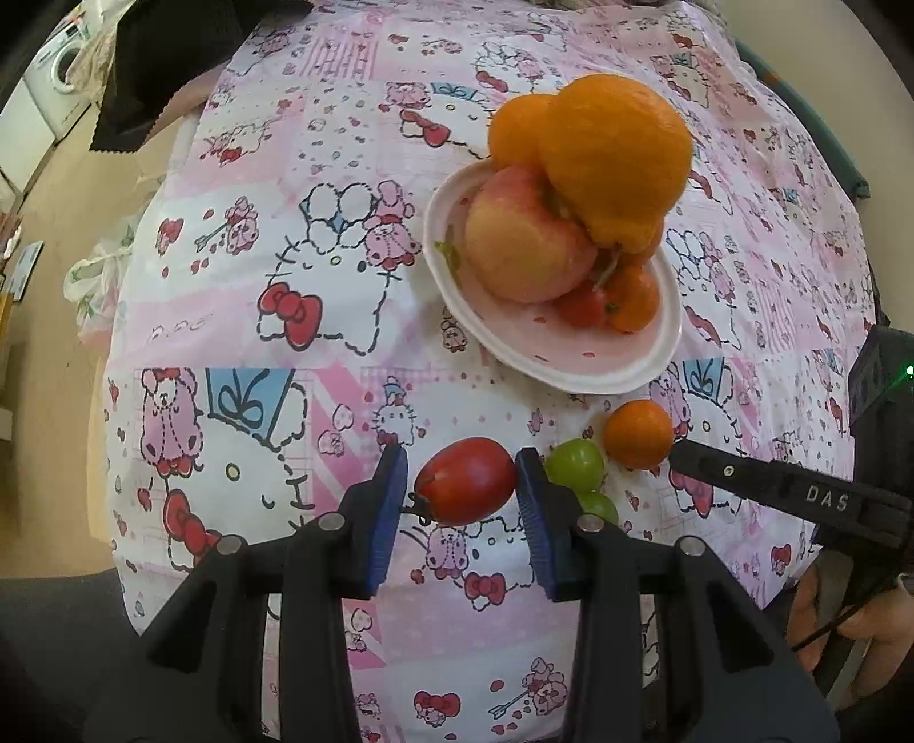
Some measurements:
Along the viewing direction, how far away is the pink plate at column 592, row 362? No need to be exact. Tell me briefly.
Estimated at 22 cm.
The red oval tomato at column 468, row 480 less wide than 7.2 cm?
Yes
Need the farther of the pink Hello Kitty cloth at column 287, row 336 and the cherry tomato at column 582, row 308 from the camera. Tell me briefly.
the cherry tomato
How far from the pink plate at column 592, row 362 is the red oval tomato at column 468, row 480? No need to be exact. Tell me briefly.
Just about 14 cm.
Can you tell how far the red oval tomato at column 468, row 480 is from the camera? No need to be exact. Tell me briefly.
About 11 cm.
